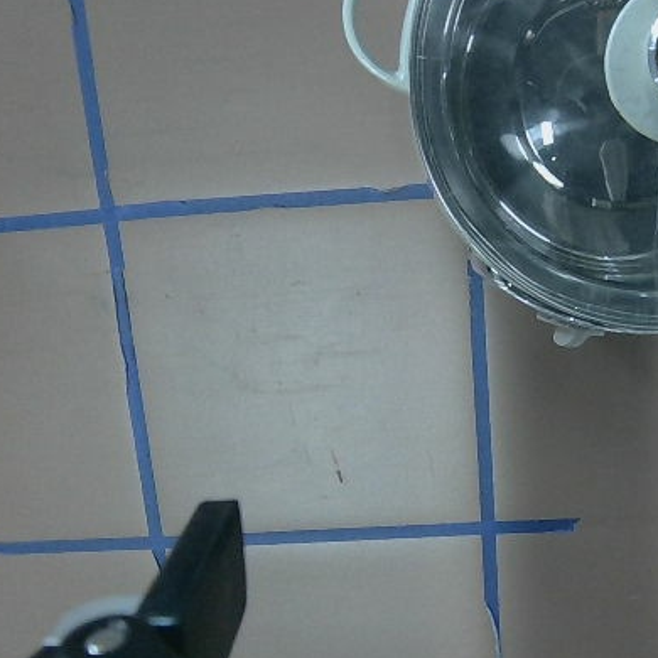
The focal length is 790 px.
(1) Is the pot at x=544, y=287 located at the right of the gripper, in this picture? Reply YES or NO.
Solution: YES
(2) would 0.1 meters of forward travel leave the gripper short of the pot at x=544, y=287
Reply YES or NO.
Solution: YES
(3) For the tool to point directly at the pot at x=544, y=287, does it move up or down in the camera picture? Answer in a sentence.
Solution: Camera frame says up.
